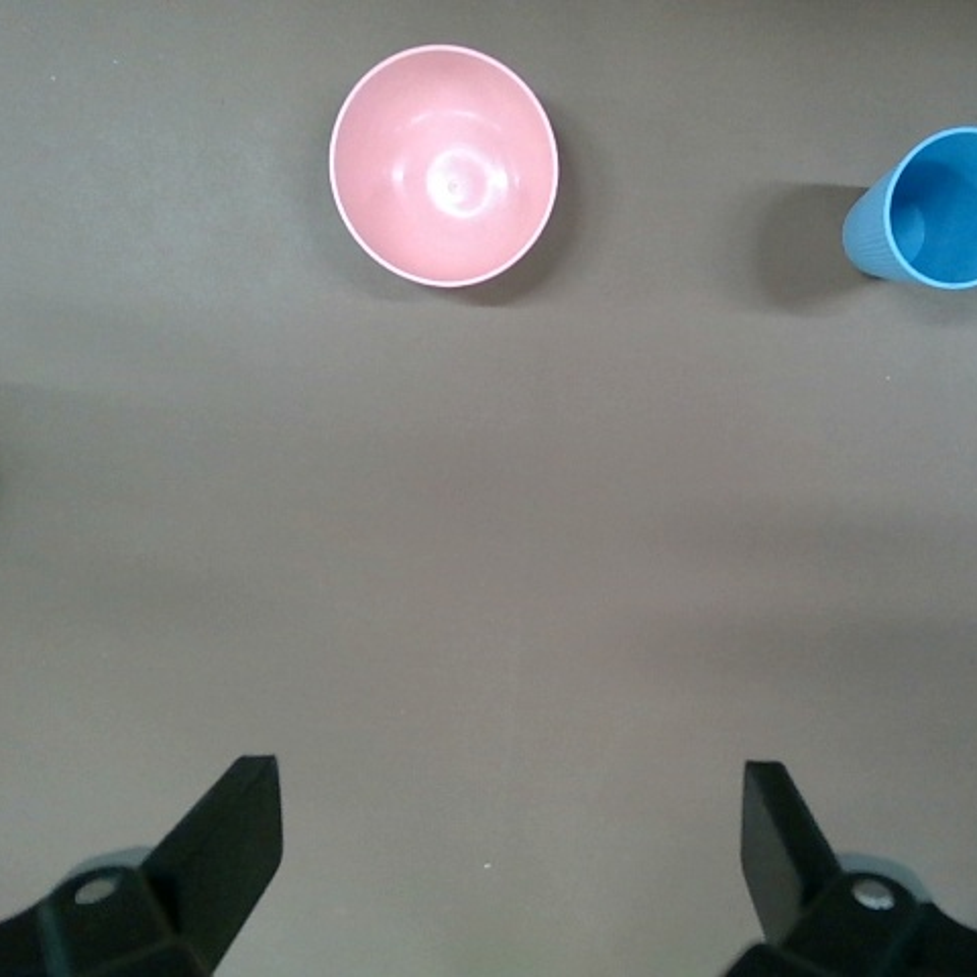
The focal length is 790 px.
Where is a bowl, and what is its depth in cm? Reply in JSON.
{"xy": [440, 141], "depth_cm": 49.6}
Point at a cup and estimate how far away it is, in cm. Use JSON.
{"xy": [947, 218], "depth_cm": 49.3}
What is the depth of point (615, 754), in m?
0.600
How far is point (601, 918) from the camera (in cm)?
63.0
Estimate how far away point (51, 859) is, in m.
0.618
